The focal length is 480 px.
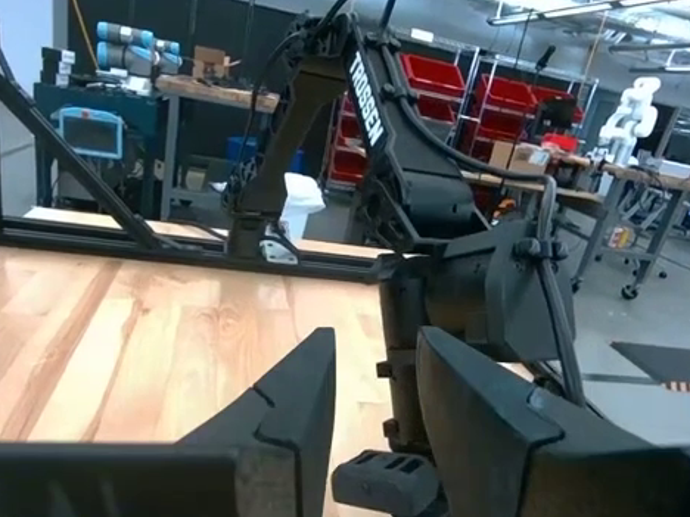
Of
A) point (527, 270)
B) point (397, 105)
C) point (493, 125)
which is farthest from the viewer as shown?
point (493, 125)

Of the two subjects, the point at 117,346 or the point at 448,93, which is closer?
the point at 117,346

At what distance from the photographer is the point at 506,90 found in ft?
12.71

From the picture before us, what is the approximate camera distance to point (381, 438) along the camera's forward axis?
441 mm

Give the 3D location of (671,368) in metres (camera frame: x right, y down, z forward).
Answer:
(1.835, 0.623, 2.729)

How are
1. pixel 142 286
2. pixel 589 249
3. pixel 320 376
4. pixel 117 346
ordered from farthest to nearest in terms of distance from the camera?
pixel 589 249
pixel 142 286
pixel 117 346
pixel 320 376

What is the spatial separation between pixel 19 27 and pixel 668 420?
4.43 metres

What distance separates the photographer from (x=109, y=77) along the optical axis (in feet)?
7.41

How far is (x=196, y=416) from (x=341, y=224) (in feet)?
9.93

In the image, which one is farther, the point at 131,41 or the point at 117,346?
the point at 131,41

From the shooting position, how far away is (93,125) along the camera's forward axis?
2156mm

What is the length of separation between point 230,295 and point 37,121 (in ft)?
1.06

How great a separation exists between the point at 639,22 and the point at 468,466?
5.89 metres

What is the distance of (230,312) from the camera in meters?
0.59

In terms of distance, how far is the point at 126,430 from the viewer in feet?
1.25

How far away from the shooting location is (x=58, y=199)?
93.70 inches

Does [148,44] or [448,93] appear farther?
[448,93]

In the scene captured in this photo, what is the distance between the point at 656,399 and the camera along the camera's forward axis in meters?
2.39

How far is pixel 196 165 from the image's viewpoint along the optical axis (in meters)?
2.87

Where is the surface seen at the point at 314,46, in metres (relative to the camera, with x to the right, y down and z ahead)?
(-0.029, -0.202, 0.454)

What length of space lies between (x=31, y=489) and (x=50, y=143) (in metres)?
0.68

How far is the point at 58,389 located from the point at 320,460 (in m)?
0.42

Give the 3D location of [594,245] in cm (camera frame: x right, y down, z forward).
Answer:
(181.0, -9.6, 352.4)
